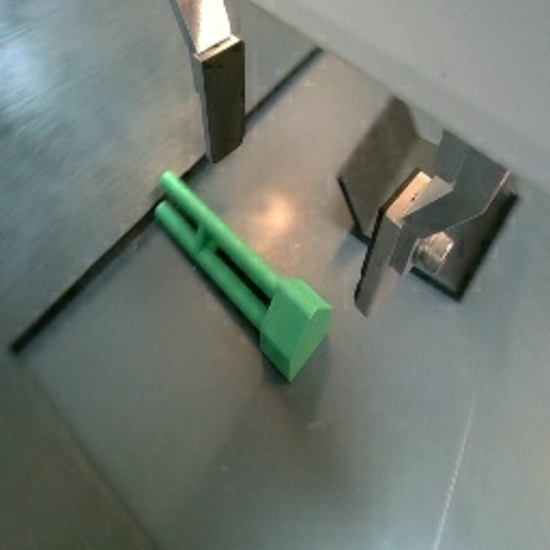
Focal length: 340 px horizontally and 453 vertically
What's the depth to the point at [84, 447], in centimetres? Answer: approximately 19.1 centimetres
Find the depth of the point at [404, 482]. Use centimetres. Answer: approximately 18.3 centimetres
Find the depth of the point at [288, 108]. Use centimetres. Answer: approximately 35.5 centimetres
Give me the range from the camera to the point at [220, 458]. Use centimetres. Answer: approximately 18.9 centimetres
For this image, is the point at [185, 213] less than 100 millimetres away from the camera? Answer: no
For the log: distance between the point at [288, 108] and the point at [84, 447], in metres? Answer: approximately 0.293 metres
